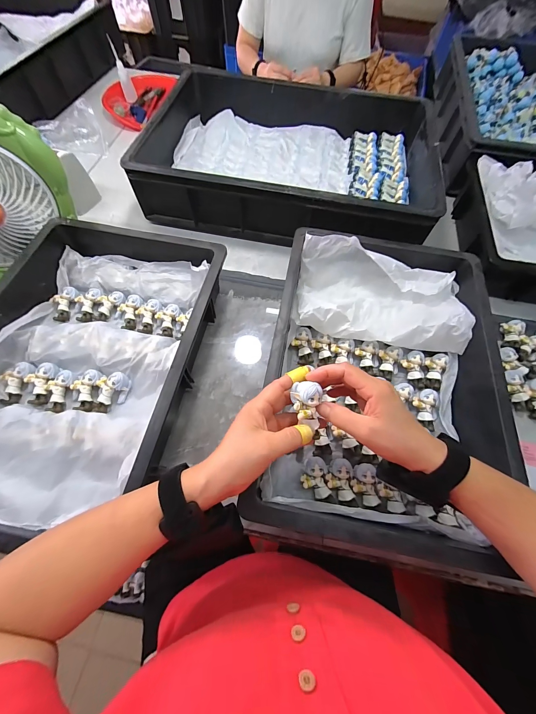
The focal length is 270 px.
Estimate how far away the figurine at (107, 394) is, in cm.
39.6
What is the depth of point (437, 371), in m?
0.420
